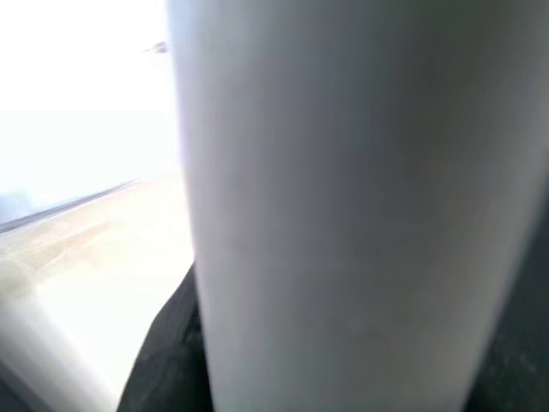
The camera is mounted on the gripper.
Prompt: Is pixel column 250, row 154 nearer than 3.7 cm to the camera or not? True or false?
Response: false

